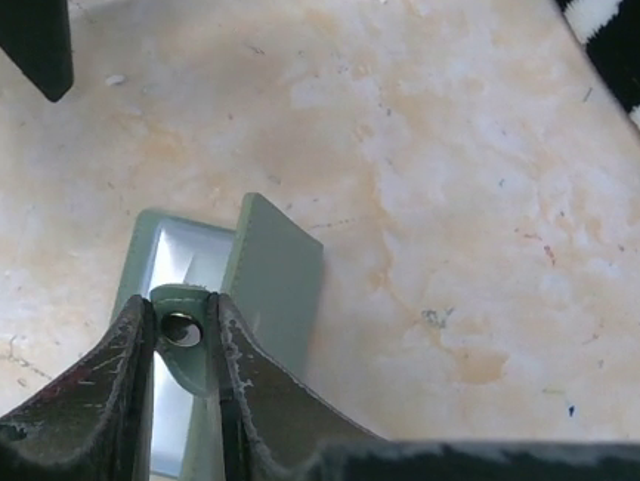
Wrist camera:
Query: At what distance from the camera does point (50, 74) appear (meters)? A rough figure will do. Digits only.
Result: 0.24
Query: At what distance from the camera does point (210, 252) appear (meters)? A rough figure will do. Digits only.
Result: 0.26
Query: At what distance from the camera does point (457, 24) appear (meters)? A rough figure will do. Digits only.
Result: 0.30
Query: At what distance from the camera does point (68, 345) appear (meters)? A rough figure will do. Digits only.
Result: 0.26
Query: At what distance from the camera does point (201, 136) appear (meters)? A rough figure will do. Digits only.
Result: 0.28
